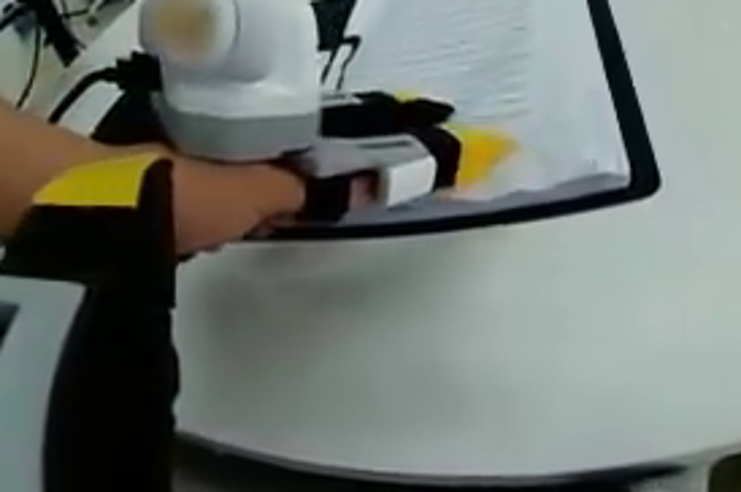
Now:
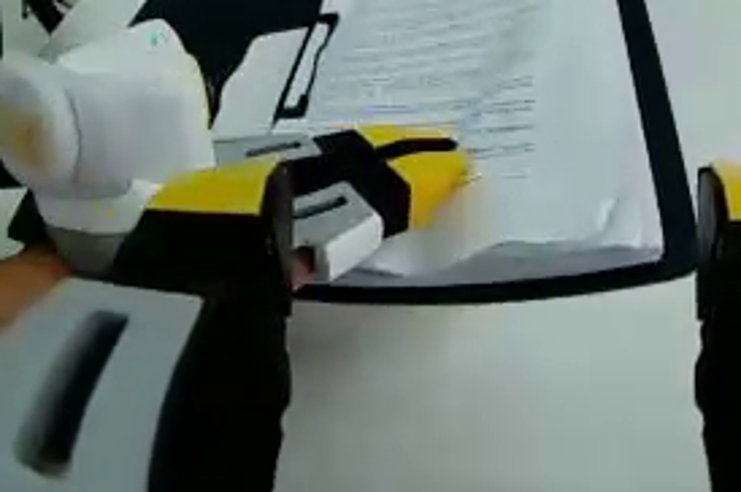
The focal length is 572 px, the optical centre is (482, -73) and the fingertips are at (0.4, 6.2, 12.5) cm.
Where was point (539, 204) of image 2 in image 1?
[536, 152]
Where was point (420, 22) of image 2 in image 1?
[430, 41]
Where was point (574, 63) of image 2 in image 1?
[560, 65]
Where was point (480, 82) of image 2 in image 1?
[482, 77]
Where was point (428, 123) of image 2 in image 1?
[442, 105]
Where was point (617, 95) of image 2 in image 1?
[595, 87]
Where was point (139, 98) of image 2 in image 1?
[281, 17]
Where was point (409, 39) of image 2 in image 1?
[421, 52]
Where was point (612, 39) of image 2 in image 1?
[590, 50]
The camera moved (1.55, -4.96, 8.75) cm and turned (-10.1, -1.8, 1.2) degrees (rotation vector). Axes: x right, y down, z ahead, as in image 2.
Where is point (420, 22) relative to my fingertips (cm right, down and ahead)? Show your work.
Same point in image 1: (430, 41)
Lens distortion: small
Corrected for the turn = (430, 41) rotated by (10.1, 1.8, -1.2) degrees = (450, -61)
Parallax in y = -61 − 22 = -83 px
Pixels from centre = -61 − (-73) = 12 px
Depth = (focal length × move down − pixels from centre × move ahead) / parallax = (572 × (-4.96) − 12 × 8.75) / (-83) = (-2837.12 − 105) / (-83) = -2942.12 / (-83) = 35.4 cm
Right of the camera = (x − centre x) × depth / focal length = (420 − 482) × 35.4 / 572 = -3.8 cm
Down from the camera = (y − centre y) × depth / focal length = (22 − (-73)) × 35.4 / 572 = 5.9 cm
From the fingertips = (right, down, depth) − fingertips = (-3.8, 5.9, 35.4) − (0.4, 6.2, 12.5) = (-4.2, -0.3, 22.9) cm
Between the fingers? no
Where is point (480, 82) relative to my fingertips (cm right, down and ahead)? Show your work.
Same point in image 1: (482, 77)
Lens distortion: small
Corrected for the turn = (482, 77) rotated by (10.1, 1.8, -1.2) degrees = (502, -27)
Parallax in y = -27 − 82 = -109 px
Pixels from centre = -27 − (-73) = 46 px
Depth = (focal length × move down − pixels from centre × move ahead) / parallax = (572 × (-4.96) − 46 × 8.75) / (-109) = (-2837.12 − 402.5) / (-109) = -3239.62 / (-109) = 29.7 cm
Right of the camera ≈ -0.2 cm
Down from the camera ≈ 8.3 cm
From the fingertips = (right, down, depth) − fingertips = (-0.2, 8.3, 29.7) − (0.4, 6.2, 12.5) = (-0.6, 2.1, 17.2) cm
Between the fingers? no
